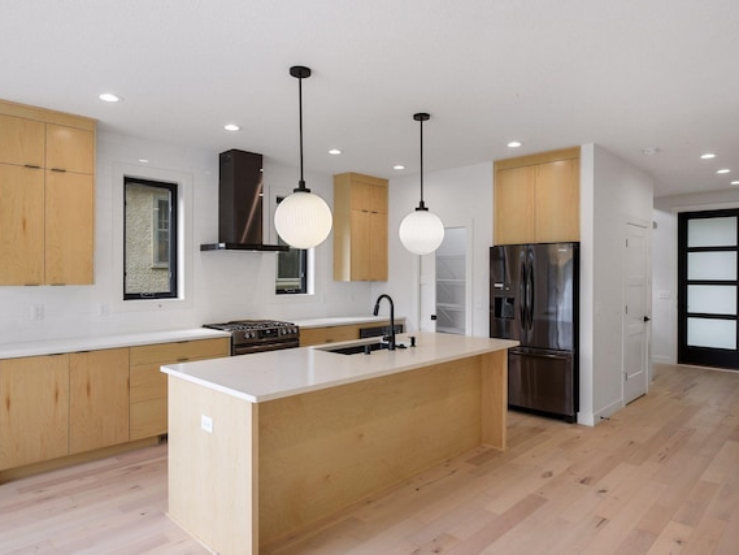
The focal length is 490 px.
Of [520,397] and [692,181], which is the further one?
[692,181]

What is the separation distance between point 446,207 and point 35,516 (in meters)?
4.70

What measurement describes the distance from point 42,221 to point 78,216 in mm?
250

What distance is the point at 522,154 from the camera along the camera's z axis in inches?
200

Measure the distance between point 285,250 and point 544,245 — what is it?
2.64 m

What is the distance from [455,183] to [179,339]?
348 centimetres

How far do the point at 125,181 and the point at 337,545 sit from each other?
3.70 metres

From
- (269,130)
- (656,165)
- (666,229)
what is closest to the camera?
(269,130)

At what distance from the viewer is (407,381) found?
3.46 m

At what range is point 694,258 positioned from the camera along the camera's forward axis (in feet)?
24.8

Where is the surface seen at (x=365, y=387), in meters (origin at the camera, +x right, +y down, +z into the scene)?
(-0.02, 0.71, 3.17)

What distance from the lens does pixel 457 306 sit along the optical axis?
5.82 m

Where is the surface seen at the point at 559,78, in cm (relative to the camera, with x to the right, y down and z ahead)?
(122, -127, 313)

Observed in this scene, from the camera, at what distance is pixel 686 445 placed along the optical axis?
4160 mm

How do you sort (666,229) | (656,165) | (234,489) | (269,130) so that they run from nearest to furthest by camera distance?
(234,489)
(269,130)
(656,165)
(666,229)

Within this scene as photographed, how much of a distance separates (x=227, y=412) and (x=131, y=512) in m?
1.17

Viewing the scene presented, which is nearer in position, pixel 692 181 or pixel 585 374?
pixel 585 374

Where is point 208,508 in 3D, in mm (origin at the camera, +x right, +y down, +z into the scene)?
(-846, 1216, 2605)

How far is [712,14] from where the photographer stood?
233 cm

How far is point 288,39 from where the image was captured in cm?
263

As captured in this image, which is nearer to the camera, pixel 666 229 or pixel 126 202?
pixel 126 202

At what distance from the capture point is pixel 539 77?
3.11 meters

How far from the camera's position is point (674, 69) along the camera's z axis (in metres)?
2.97
